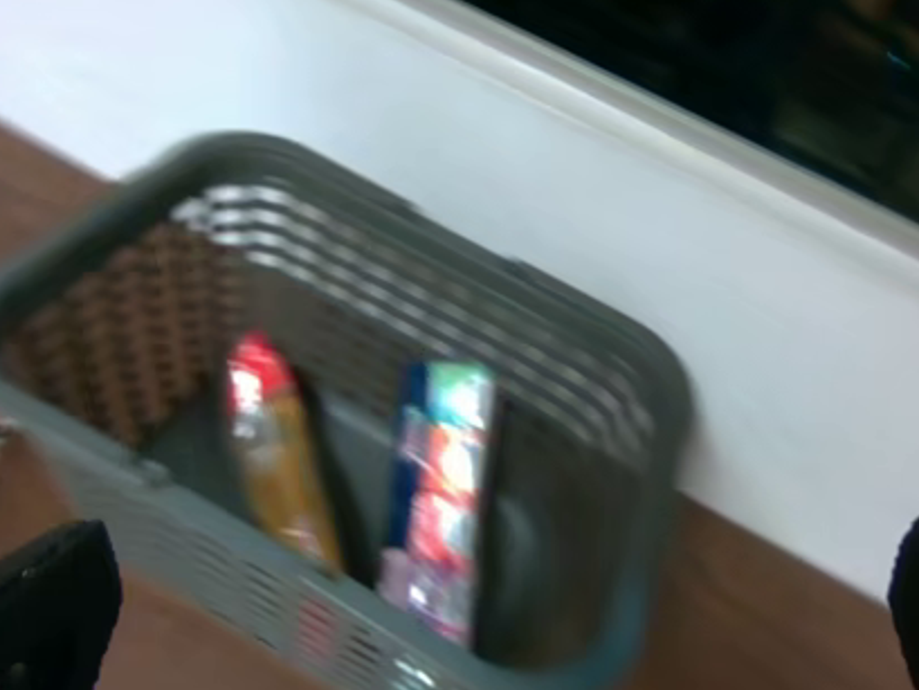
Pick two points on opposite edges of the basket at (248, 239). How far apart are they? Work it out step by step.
Physical span ≈ 42.1 cm
Opposite edges: (18, 260), (649, 592)
Apparent span = sqrt((649 - 18)^2 + (592 - 260)^2) = 713 px
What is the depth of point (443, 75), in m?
0.631
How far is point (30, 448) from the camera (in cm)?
64.1
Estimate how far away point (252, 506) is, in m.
0.632
